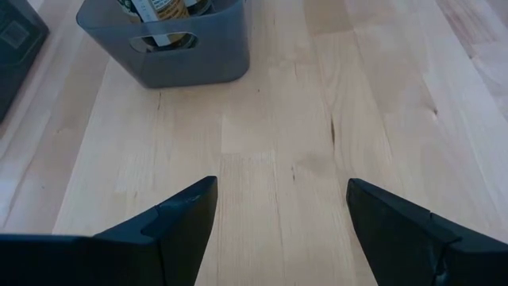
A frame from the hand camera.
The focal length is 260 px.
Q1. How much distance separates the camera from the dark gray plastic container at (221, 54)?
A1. Somewhere near 220 mm.

